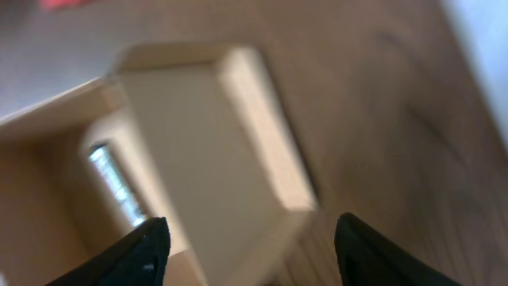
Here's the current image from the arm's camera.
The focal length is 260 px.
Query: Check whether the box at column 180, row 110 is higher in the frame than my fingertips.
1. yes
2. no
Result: 1
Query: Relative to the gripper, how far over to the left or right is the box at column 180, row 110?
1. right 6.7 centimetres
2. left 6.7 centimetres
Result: 2
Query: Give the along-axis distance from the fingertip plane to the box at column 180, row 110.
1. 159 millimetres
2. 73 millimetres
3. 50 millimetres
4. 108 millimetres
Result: 1
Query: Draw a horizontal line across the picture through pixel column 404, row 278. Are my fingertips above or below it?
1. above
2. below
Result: 1
